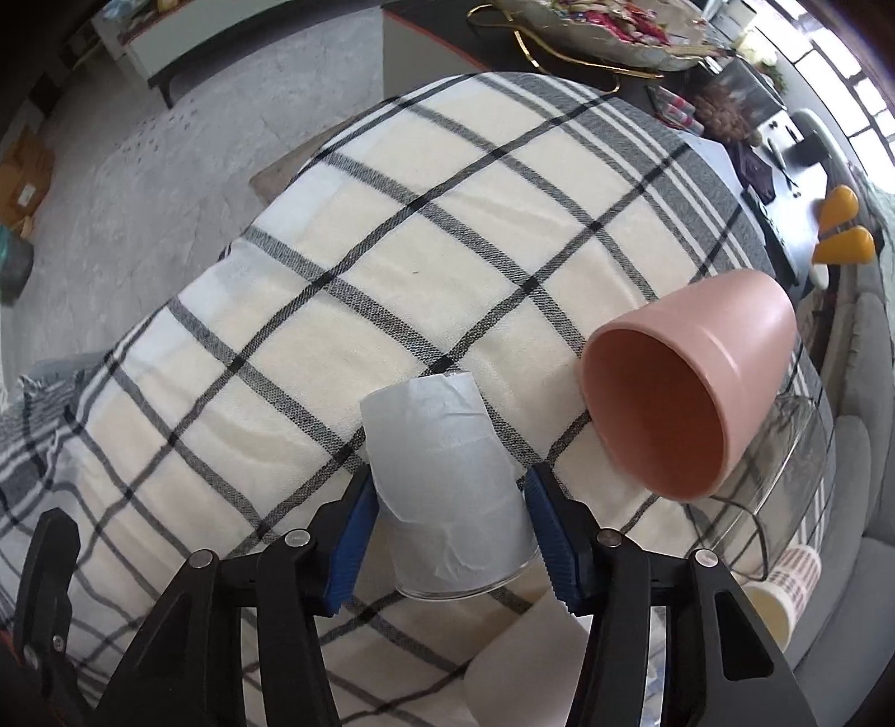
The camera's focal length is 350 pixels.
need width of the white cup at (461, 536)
4.3 centimeters
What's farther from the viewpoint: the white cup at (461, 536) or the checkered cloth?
The checkered cloth
